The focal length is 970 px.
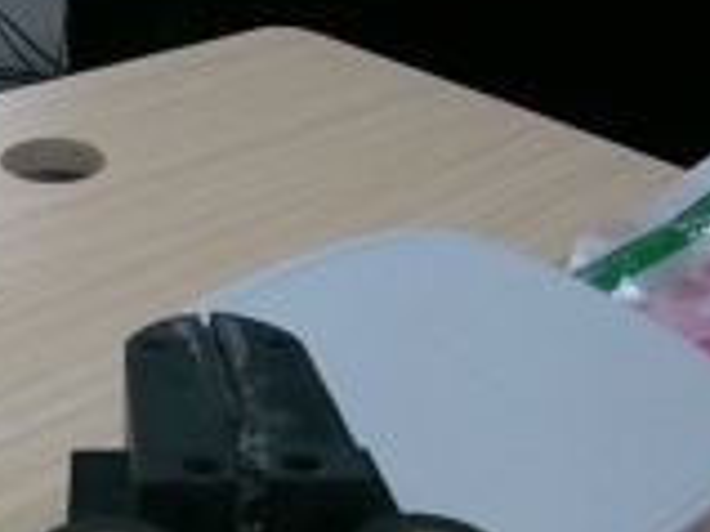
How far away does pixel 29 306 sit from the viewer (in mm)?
343

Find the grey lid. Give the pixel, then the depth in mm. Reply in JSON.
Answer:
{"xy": [502, 395], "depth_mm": 136}

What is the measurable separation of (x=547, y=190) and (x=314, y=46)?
209 mm

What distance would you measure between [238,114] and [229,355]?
424mm

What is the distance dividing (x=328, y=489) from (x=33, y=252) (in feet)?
1.043

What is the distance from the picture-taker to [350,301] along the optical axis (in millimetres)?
157

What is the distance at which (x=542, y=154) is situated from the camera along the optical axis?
1.740 ft

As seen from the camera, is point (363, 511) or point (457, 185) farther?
point (457, 185)

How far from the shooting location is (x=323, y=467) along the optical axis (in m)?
0.084

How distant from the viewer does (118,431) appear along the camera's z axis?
0.965ft

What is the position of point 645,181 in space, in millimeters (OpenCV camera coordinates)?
(137, -40, 521)

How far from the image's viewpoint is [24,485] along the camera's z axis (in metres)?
0.266

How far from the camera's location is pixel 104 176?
441 mm

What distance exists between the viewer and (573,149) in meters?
0.544

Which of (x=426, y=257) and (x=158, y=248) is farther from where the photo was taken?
(x=158, y=248)

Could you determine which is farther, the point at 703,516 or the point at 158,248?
the point at 158,248

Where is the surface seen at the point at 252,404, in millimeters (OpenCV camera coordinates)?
(-10, 13, 95)
